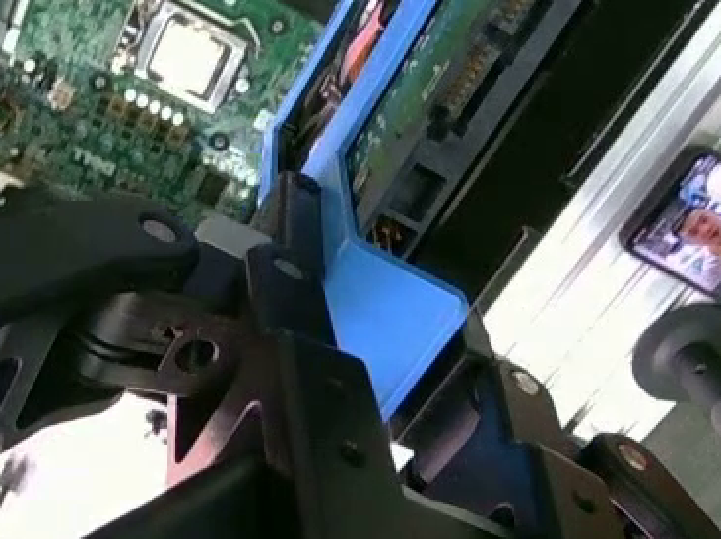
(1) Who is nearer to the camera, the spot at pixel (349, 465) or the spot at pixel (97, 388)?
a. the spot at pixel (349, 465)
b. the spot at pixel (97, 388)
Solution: a. the spot at pixel (349, 465)
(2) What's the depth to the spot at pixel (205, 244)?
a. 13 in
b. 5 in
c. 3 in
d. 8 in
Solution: b. 5 in
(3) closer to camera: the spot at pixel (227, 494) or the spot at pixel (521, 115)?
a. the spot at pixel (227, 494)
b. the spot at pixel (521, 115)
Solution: a. the spot at pixel (227, 494)
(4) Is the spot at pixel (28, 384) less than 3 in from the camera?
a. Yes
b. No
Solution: b. No
